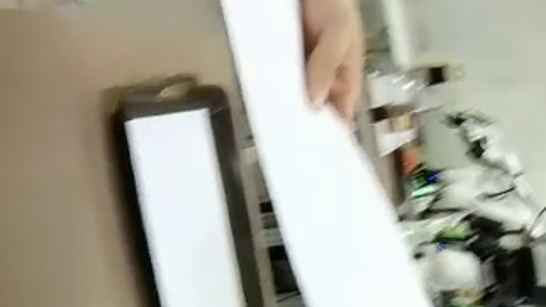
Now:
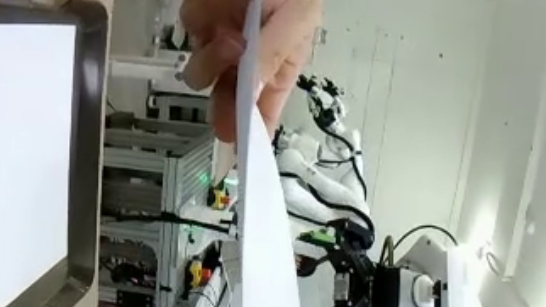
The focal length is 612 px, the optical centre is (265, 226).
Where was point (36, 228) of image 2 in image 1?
[208, 287]
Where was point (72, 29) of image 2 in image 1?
[201, 113]
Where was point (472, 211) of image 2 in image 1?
out of view
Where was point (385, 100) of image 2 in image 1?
[535, 118]
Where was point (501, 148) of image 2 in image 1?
out of view
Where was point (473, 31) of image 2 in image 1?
out of view
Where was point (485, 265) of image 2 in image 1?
out of view
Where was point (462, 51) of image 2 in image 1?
out of view
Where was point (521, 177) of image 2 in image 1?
out of view
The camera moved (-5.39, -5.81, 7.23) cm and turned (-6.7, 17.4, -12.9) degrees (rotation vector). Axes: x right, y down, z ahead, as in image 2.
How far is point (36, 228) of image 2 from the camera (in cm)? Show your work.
Match in image 1: (208, 287)
Lens distortion: too large to triangulate
Depth: about 67.8 cm
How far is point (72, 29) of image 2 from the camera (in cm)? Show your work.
Match in image 1: (201, 113)
Lens distortion: too large to triangulate
Depth: about 68.4 cm
